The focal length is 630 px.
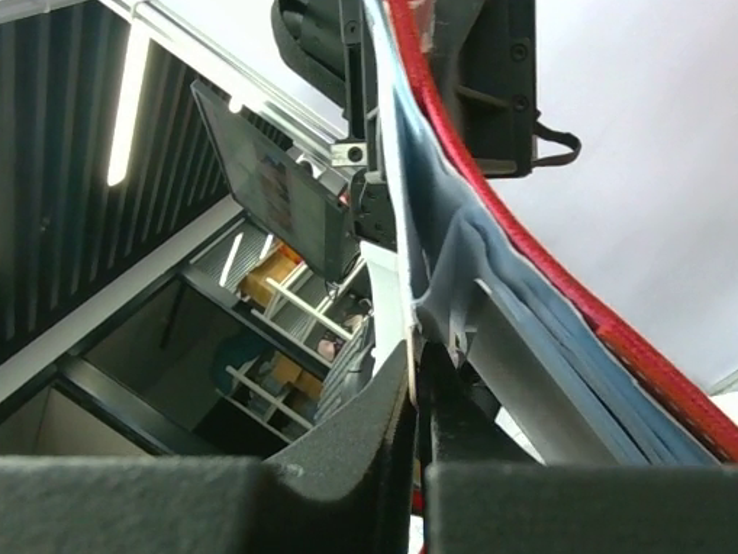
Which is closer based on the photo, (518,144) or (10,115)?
(518,144)

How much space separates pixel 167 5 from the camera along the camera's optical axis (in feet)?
2.575

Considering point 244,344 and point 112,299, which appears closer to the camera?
point 112,299

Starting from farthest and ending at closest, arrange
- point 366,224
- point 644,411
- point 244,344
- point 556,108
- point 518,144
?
1. point 244,344
2. point 556,108
3. point 366,224
4. point 518,144
5. point 644,411

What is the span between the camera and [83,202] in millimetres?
3696

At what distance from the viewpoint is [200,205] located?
4.898 metres

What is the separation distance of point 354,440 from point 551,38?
594 mm

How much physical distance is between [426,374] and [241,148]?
63.0 cm

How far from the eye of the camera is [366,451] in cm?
8.3

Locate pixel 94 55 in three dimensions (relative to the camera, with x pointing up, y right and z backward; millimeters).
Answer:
(1049, -1282, -3123)

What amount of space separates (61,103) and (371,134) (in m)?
3.316

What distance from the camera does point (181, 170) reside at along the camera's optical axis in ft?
14.368

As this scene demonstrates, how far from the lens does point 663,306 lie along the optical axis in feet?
2.290

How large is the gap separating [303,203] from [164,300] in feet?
14.008

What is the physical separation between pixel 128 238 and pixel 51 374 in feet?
3.143

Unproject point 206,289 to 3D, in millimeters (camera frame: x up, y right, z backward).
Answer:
(-87, -1138, -4638)

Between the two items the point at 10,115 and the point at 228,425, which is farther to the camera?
the point at 228,425

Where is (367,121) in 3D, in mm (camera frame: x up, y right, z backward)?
(61, 0, -245)

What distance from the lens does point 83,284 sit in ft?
13.692

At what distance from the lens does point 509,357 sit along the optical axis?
0.108m

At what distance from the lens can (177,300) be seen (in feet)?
15.626

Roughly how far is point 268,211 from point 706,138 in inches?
21.17

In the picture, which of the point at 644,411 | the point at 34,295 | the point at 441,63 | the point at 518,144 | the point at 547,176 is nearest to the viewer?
the point at 644,411
